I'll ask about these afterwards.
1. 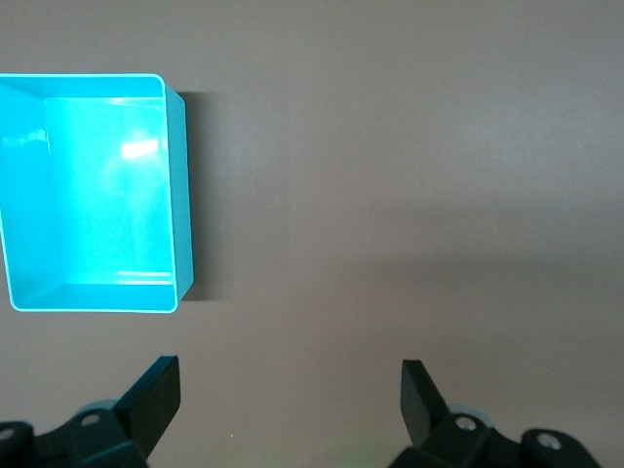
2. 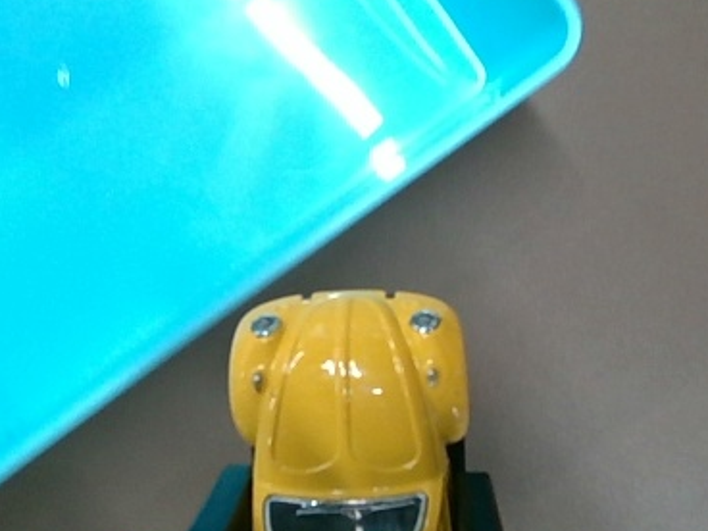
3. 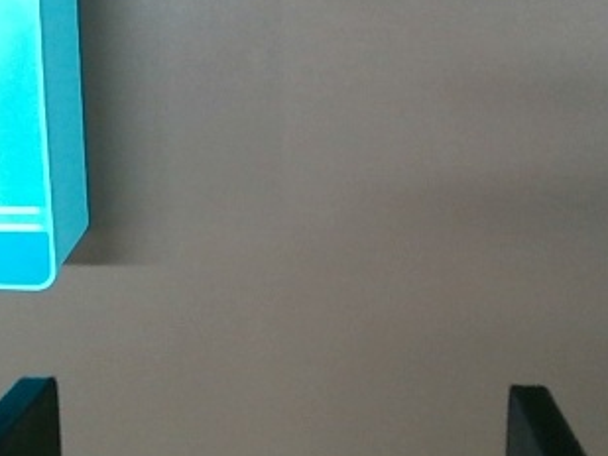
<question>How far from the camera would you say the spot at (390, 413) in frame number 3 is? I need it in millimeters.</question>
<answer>673</answer>
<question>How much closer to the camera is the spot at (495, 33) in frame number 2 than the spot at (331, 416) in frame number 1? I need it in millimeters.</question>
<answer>385</answer>
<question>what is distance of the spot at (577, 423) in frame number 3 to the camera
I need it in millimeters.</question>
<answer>667</answer>
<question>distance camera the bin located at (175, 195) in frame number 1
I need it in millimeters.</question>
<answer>537</answer>
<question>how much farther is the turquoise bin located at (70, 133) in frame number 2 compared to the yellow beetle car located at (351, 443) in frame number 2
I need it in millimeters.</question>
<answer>191</answer>
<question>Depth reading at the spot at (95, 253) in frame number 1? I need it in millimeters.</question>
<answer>624</answer>
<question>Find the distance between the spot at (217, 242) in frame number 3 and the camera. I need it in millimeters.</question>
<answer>635</answer>
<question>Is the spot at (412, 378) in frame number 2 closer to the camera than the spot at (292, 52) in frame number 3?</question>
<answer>yes</answer>
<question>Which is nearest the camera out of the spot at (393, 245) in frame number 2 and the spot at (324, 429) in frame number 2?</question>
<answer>spot at (324, 429) in frame number 2</answer>
